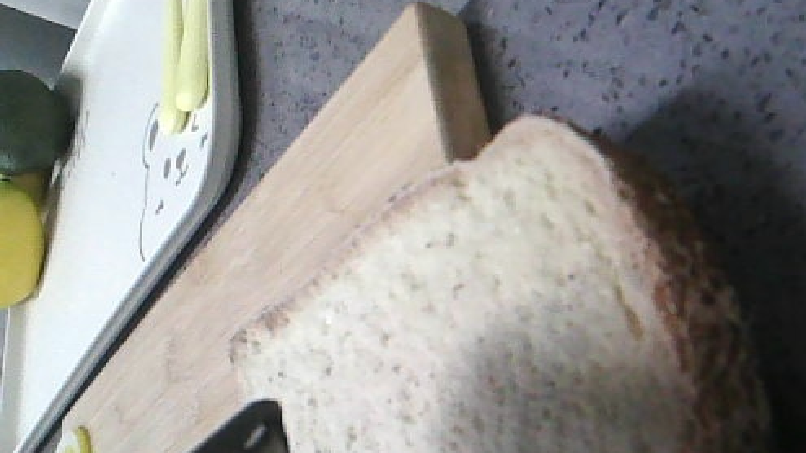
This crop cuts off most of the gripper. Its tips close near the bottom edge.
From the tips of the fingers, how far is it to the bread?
1.4 centimetres
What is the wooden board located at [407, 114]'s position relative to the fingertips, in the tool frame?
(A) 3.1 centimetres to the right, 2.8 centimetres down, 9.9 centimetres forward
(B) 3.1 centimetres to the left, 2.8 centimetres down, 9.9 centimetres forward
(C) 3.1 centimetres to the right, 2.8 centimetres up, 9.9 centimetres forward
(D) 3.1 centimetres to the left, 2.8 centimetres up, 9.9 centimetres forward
D
